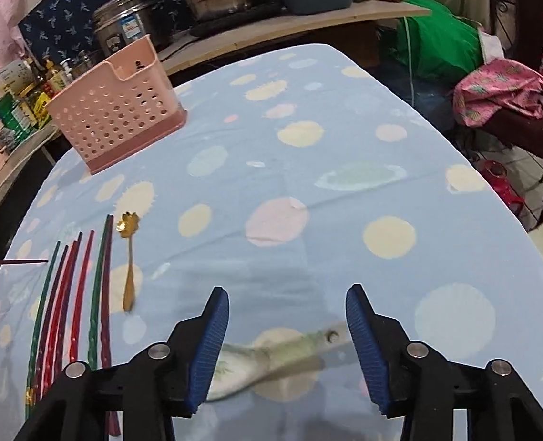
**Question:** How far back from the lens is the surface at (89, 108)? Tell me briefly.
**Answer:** Somewhere near 342 mm.

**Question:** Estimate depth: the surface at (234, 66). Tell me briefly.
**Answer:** Approximately 536 mm.

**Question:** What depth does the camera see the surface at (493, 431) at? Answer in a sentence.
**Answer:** I'd say 40 mm.

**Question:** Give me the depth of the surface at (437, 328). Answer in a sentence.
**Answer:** The depth is 139 mm.

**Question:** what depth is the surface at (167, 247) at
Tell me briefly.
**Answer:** About 248 mm.

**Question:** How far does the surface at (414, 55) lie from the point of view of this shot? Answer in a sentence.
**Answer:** That's 710 mm.

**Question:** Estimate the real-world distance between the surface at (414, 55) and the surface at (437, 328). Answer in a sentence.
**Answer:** They're about 864 mm apart.

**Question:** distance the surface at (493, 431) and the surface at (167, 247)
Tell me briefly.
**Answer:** Best guess: 253 mm.

